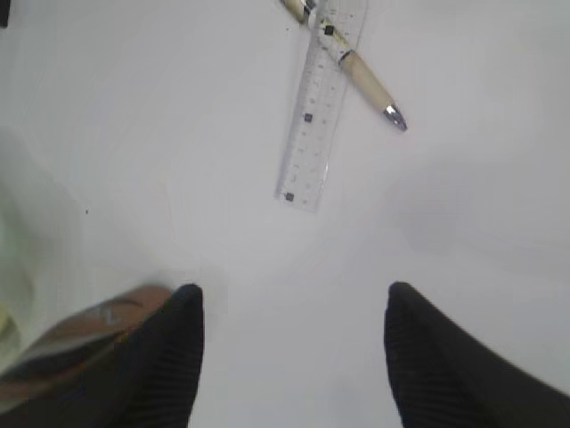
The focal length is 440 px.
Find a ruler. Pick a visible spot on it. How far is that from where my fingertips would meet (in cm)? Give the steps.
Where the fingertips would meet: pixel (293, 315), depth ≈ 12.0 cm
Ruler: pixel (323, 85), depth ≈ 26.6 cm
Ahead = object depth - fingertip depth = 26.6 - 12.0 = 14.6 cm
Right of the fingertips ≈ 2.1 cm
Down from the fingertips ≈ -10.1 cm
Total distance = sqrt(ahead^2 + right^2 + down^2) = sqrt(14.6^2 + 2.1^2 + (-10.1)^2) = 17.9 cm
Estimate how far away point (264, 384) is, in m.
0.292
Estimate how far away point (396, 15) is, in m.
0.254
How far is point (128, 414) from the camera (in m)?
0.068
